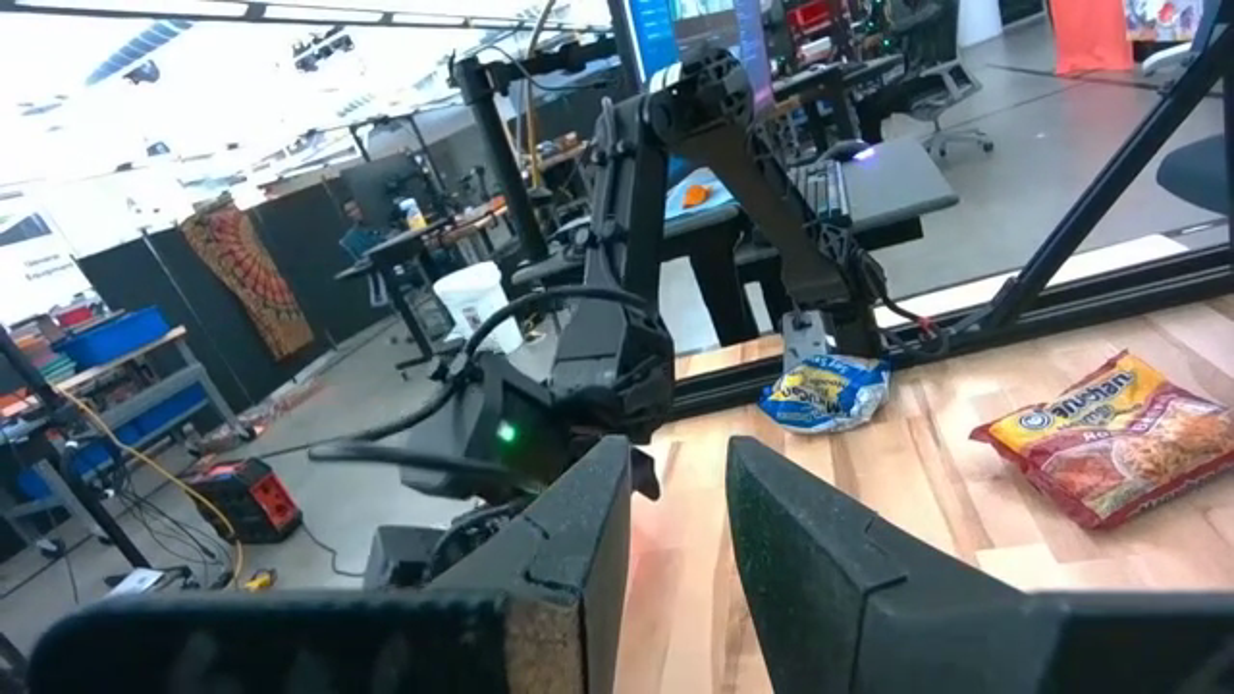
Operator: For the red-yellow packet at (1111, 446) and the blue noodle packet at (824, 398) to be equally far from the camera by moving only the blue noodle packet at (824, 398), should the blue noodle packet at (824, 398) go toward the camera or away from the camera?
Robot: Toward the camera.
Operator: Which side of the red-yellow packet at (1111, 446), right or left from the camera's view, can a gripper come in from sideways with no risk of bumping the blue noodle packet at (824, 398)?
Robot: Right.
Operator: If a fog effect that thickens with distance were added to this image, which of the blue noodle packet at (824, 398) or the red-yellow packet at (1111, 446) would stay more clearly visible?
Robot: The red-yellow packet.
Operator: Between the claim that the red-yellow packet at (1111, 446) is further left than the blue noodle packet at (824, 398) and the claim that the blue noodle packet at (824, 398) is further left than the red-yellow packet at (1111, 446), which is correct, the first claim or the second claim?
Robot: The second claim.
